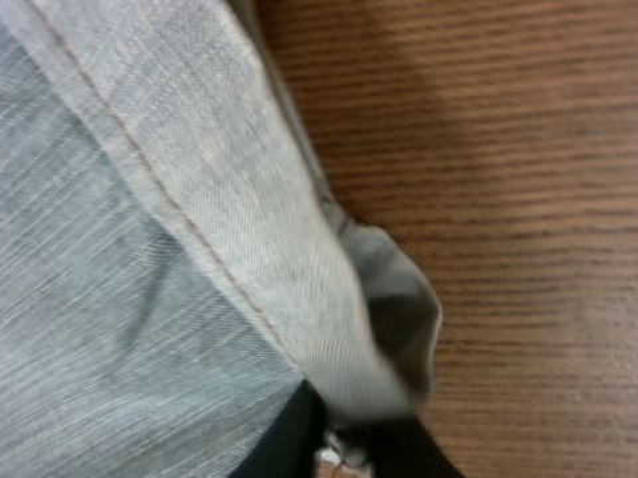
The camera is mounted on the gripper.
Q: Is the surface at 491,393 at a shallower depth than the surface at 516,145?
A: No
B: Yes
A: A: No
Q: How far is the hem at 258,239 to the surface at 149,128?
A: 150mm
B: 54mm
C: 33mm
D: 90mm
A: C: 33mm
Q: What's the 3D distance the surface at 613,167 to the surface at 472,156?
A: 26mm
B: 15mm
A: A: 26mm
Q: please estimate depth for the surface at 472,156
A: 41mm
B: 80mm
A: B: 80mm
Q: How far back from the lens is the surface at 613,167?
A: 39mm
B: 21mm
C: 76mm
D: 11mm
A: C: 76mm
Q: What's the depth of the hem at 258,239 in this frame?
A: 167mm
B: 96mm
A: B: 96mm
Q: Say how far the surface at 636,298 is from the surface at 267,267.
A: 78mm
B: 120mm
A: A: 78mm
